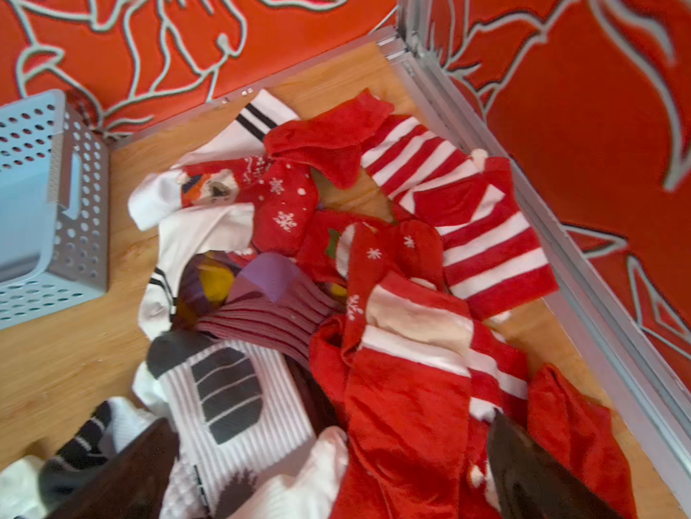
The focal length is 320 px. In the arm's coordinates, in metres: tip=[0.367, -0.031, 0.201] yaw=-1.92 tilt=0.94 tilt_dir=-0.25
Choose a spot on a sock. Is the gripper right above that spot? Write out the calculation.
Sock: at (196, 230)
Spot straight below the gripper: (360, 430)
Error right in the picture ≈ -0.129 m
Error up in the picture ≈ 0.134 m
Picture right, in the arm's axes = (cos(yaw), sin(yaw)) = (cos(-1.92), sin(-1.92)) = (-0.342, -0.940)
Picture up, in the arm's axes = (-sin(yaw), cos(yaw)) = (0.940, -0.342)
Move = error right × picture right + error up × picture up = -0.129 × (-0.342, -0.940) + 0.134 × (0.940, -0.342) = (0.170, 0.075) m
Target = tip + move = (0.367, -0.031) + (0.170, 0.075) = (0.537, 0.044) m
Length of the move = √(0.170² + 0.075²) = 0.186 m
Lined up (within 0.02 m)? 0.186 ≥ 0.02, so no
